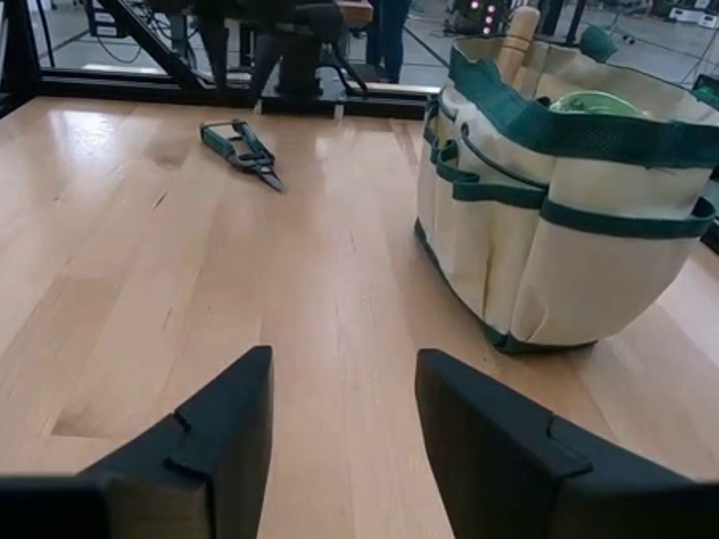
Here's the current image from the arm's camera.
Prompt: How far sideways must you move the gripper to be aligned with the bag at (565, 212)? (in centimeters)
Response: 11.4 cm right.

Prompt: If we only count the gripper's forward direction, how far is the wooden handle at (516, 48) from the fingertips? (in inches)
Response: 10.5 in.

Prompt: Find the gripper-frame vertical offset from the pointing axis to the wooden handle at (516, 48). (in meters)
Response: 0.083 m up.

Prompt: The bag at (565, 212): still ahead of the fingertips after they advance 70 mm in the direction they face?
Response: Yep.

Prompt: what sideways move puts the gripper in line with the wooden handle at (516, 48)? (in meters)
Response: 0.125 m right.

